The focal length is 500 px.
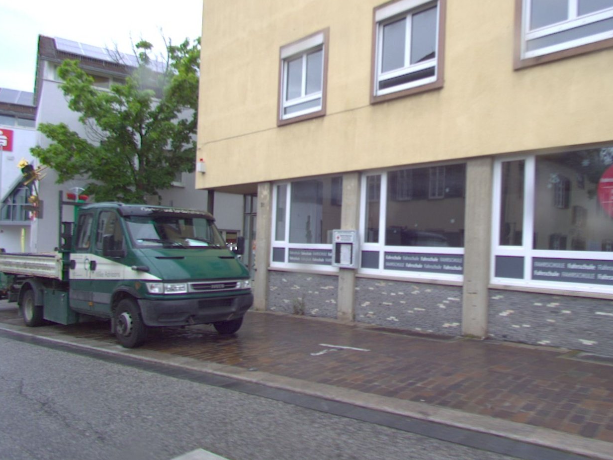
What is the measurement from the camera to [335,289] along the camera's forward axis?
10691 millimetres

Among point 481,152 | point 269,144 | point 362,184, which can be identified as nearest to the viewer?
point 481,152

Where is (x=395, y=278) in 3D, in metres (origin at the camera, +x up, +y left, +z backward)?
(-0.90, -1.74, -9.40)

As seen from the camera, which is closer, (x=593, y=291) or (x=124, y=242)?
(x=593, y=291)

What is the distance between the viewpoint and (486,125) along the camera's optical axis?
795 centimetres

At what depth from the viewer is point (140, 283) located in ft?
24.2

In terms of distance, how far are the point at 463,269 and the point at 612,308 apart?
97.6 inches

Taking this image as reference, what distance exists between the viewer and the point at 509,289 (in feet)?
25.1

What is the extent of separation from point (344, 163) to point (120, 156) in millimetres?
12007

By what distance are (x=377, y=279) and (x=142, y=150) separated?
45.2 feet

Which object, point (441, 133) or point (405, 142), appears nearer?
point (441, 133)

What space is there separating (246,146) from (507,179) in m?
7.46

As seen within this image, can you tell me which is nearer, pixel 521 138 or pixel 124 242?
pixel 521 138

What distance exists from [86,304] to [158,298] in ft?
6.42

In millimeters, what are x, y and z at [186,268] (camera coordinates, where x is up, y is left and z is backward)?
(-556, 1749, -7551)

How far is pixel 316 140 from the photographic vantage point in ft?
36.8

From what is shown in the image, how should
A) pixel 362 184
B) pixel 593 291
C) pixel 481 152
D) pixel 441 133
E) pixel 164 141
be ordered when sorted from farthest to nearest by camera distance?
pixel 164 141, pixel 362 184, pixel 441 133, pixel 481 152, pixel 593 291

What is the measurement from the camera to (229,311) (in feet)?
25.4

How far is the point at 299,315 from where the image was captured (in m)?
11.5

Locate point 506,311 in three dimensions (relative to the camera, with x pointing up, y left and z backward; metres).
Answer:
(-1.28, -3.22, -7.69)

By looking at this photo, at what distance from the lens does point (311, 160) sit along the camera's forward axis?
11.3m

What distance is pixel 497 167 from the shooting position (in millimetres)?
7992

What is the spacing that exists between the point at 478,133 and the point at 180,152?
15.7 meters
